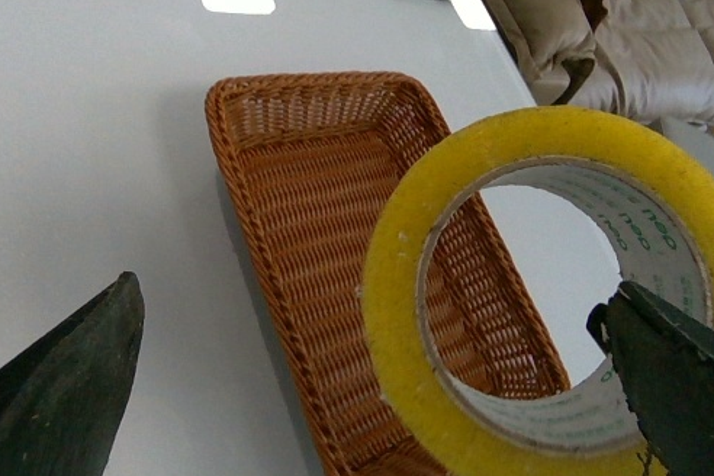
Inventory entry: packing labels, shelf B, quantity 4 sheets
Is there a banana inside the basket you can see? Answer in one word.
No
How far does the TCP still need to travel forward to reach the level of the basket near column 289, row 169? Measure in m.
0.376
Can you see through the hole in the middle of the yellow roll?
Yes, you can
Relative to the gripper, is the basket near column 289, row 169 on the left? (yes/no)
yes
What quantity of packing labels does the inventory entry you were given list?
4 sheets
Should the TCP slide left or right to align with the tape near column 402, row 299?
right
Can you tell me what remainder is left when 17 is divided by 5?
Dividing 17 by 5 leaves a remainder of 2.
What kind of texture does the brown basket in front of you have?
A woven, wicker-like texture
